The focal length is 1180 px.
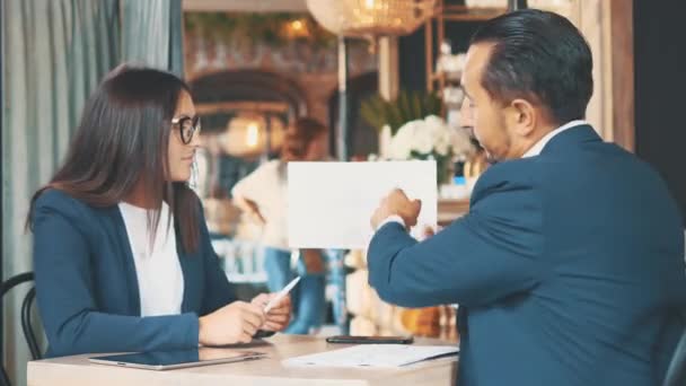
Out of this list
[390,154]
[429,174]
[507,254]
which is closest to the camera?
[507,254]

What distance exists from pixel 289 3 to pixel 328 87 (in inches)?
99.3

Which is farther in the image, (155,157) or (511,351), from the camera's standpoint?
(155,157)

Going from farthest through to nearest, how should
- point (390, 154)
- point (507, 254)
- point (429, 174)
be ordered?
point (390, 154), point (429, 174), point (507, 254)

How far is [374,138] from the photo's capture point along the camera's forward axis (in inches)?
525

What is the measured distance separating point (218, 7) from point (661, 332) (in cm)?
944

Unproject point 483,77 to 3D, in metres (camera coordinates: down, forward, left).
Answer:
(-0.22, 2.19, -0.26)

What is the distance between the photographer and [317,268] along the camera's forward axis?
288 inches

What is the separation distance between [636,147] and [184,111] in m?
1.61

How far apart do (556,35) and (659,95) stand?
1.74 m

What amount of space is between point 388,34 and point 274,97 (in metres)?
7.61

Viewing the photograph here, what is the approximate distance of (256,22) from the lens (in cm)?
1294

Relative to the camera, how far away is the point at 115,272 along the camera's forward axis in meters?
2.73

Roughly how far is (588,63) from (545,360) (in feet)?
1.80

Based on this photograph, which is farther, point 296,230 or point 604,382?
point 296,230

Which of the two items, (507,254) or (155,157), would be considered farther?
(155,157)

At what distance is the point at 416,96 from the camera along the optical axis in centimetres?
591

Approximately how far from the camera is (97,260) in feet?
8.93

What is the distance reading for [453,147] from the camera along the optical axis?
5.51m

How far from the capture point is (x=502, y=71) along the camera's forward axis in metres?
2.15

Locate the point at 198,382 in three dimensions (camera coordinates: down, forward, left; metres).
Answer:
(0.35, 2.17, 0.27)

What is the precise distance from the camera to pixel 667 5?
3.72 metres

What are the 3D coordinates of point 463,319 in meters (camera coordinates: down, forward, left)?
(0.24, 2.25, -0.23)
